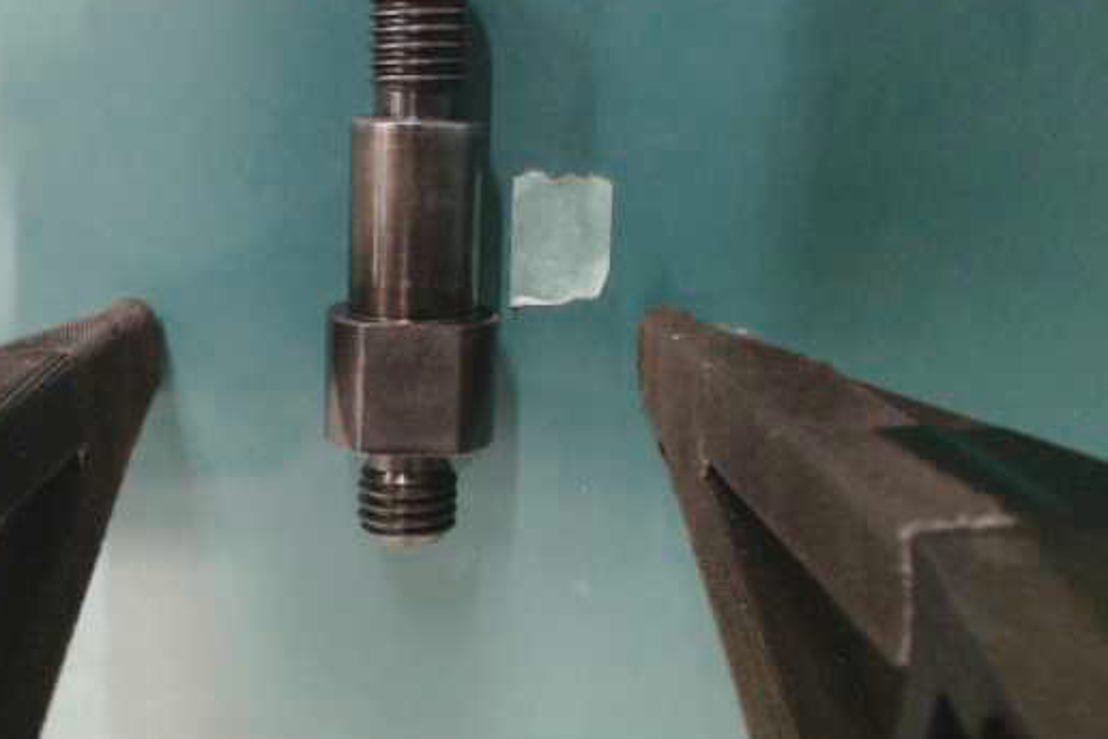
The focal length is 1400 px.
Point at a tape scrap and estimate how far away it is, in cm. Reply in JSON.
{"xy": [561, 235], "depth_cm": 16.4}
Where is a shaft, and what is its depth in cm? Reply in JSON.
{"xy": [415, 334], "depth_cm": 15.1}
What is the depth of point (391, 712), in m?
0.18
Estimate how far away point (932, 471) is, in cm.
9.6
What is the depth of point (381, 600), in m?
0.17
